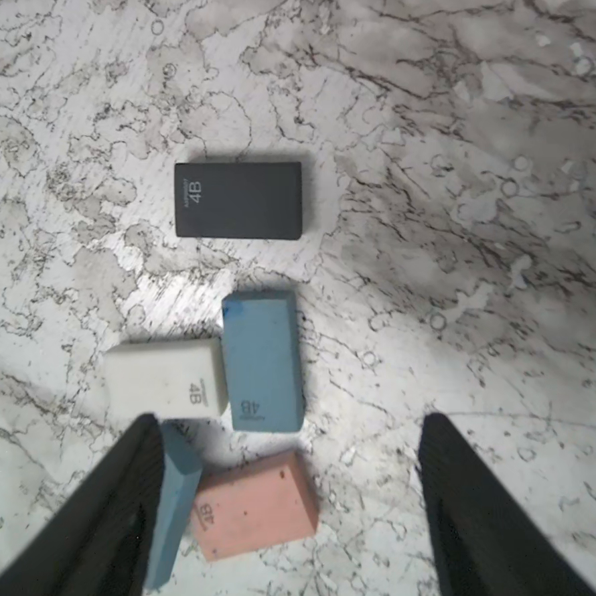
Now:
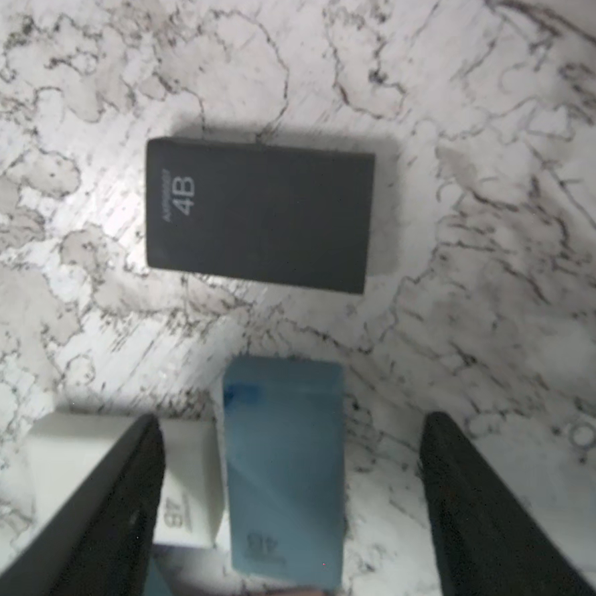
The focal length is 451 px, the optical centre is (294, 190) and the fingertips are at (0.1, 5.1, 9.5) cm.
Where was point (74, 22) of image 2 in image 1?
[133, 104]
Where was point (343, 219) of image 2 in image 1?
[283, 198]
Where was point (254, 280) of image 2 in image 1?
[238, 239]
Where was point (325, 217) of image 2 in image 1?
[273, 198]
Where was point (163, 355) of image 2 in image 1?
[187, 299]
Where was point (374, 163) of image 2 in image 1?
[300, 167]
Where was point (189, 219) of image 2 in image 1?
[199, 205]
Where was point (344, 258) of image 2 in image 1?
[285, 220]
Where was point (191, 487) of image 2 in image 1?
[206, 378]
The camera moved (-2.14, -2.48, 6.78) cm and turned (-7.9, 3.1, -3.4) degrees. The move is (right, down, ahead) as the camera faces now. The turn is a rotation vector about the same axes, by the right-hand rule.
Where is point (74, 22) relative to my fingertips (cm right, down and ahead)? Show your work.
In image 1: (133, 104)
Lens distortion: small
Without the rotation = (133, 104) rotated by (7.9, -3.1, 3.4) degrees = (106, 24)
Shift in x = 106 - 74 = 32 px
Pixels from centre = 106 - 294 = -188 px
Depth = (focal length * move right - pixels from centre * move ahead) / shift = (451 * (-2.14) - (-188) * 6.78) / 32 = (-965.14 - (-1274.64)) / 32 = 309.5 / 32 = 9.7 cm
Right of the camera ≈ -4.7 cm
Down from the camera ≈ -3.4 cm
From the fingertips = (right, down, depth) - fingertips = (-4.7, -3.4, 9.7) - (0.1, 5.1, 9.5) = (-4.8, -8.5, 0.2) cm
Between the fingers? no
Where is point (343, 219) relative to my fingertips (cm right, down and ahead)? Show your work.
In image 1: (283, 198)
Lens distortion: small
Without the rotation = (283, 198) rotated by (7.9, -3.1, 3.4) degrees = (260, 134)
Shift in y = 134 - 219 = -85 px
Pixels from centre = 134 - 190 = -56 px
Depth = (focal length * move down - pixels from centre * move ahead) / shift = (451 * (-2.48) - (-56) * 6.78) / (-85) = (-1118.48 - (-379.68)) / (-85) = -738.8 / (-85) = 8.7 cm
Right of the camera = (x - centre x) * depth / focal length = (343 - 294) * 8.7 / 451 = 0.9 cm
Down from the camera = (y - centre y) * depth / focal length = (219 - 190) * 8.7 / 451 = 0.6 cm
From the fingertips = (right, down, depth) - fingertips = (0.9, 0.6, 8.7) - (0.1, 5.1, 9.5) = (0.8, -4.5, -0.8) cm
Between the fingers? no
